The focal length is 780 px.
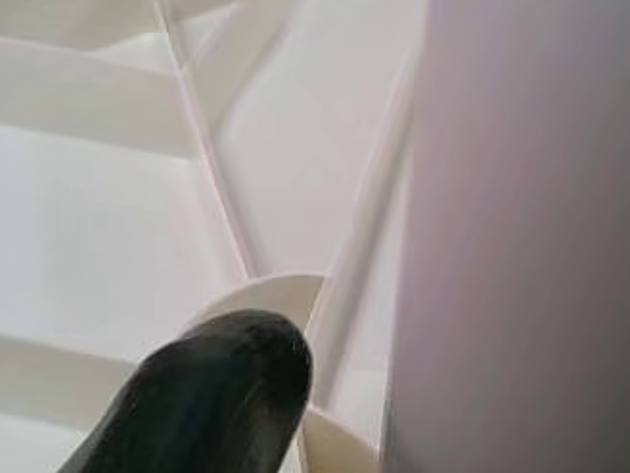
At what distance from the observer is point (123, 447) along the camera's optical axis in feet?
0.217

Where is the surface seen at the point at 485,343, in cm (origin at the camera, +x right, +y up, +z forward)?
(1.2, -0.8, 5.5)

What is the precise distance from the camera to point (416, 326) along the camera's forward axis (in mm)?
63

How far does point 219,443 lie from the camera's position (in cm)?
6.8

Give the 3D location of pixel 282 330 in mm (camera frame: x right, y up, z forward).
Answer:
(-4, -11, 89)

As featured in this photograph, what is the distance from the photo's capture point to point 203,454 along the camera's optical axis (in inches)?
2.60

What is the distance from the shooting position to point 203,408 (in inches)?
2.75

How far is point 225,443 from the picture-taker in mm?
68

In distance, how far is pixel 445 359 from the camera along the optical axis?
0.059 m

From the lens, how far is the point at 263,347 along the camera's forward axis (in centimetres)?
8.2

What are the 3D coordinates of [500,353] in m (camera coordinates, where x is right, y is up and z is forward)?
(0.013, -0.008, 0.054)

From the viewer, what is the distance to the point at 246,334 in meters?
0.084
